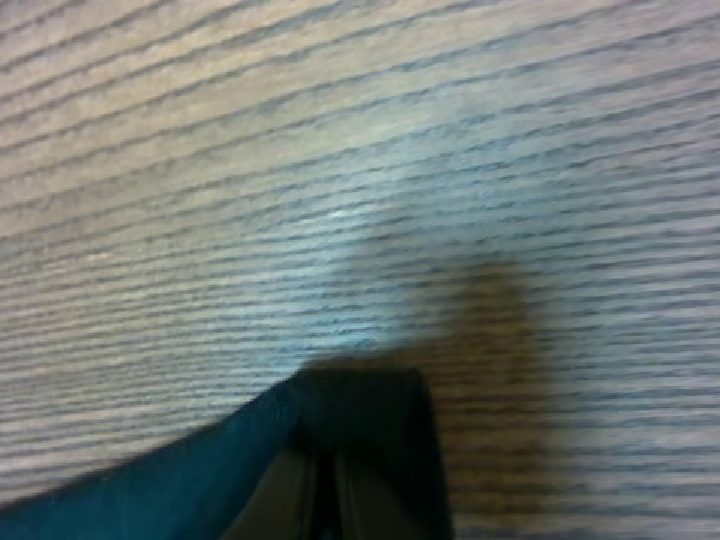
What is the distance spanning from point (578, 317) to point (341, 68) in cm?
7.7

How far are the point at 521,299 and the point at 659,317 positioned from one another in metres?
0.03

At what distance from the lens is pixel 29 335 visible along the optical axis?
0.403 ft

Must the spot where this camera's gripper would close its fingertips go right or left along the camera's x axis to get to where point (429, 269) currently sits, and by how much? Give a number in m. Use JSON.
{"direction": "right", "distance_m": 0.022}

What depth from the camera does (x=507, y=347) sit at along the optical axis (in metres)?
0.10

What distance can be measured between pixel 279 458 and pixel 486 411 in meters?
0.05

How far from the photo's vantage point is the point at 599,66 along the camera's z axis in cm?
10.8

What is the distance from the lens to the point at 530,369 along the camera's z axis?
0.342ft

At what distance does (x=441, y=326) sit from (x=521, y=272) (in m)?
0.02

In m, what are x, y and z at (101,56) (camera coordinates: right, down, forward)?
(-0.071, -0.058, 0.127)

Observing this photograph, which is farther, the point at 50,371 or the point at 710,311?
the point at 50,371

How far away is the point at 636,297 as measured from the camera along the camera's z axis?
0.10 metres

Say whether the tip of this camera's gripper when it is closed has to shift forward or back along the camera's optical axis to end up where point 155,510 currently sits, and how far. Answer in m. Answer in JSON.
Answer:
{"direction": "forward", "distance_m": 0.019}

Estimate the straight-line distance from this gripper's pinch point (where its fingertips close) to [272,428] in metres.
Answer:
0.02

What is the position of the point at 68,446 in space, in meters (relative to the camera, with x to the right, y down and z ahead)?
(-0.074, 0.045, 0.118)

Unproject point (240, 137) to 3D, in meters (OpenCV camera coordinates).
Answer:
(-0.030, -0.033, 0.119)

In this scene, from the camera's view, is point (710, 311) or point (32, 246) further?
point (32, 246)

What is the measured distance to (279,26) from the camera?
120 mm

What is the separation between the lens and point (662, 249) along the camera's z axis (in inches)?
4.04

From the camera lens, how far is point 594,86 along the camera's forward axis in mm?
107

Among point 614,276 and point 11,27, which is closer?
point 614,276

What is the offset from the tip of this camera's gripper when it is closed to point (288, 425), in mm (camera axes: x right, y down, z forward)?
(-9, 1, 16)

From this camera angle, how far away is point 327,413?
10.9cm

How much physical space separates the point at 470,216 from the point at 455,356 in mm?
31
